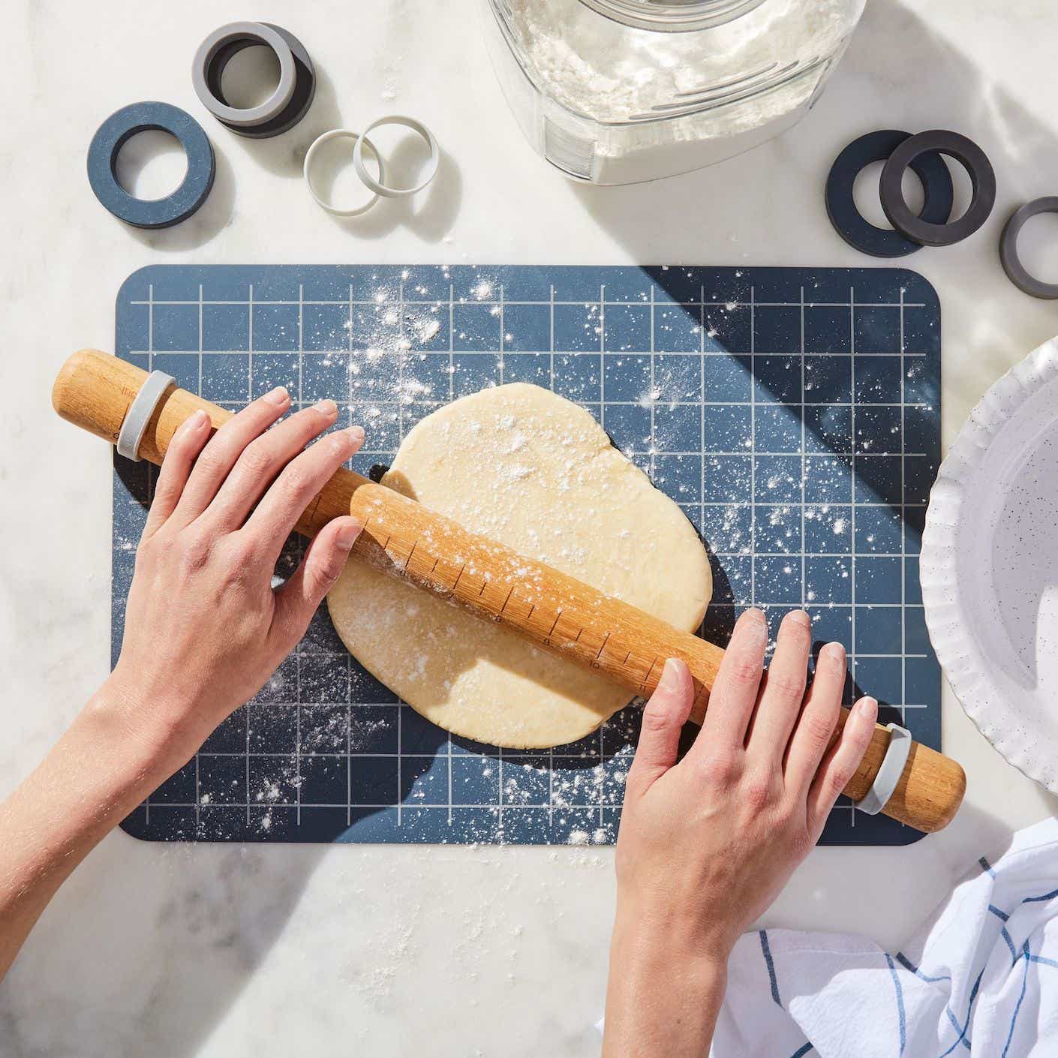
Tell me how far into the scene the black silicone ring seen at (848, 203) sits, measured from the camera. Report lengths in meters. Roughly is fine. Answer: 0.67 meters
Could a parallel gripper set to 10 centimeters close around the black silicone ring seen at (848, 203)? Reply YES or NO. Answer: YES
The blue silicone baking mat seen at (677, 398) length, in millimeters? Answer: 438 millimeters
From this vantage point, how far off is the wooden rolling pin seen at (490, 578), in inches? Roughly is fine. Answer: 24 inches
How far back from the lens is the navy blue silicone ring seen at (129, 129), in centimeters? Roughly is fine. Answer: 67 centimeters
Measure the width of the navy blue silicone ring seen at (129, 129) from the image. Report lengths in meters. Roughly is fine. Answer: 0.06 meters
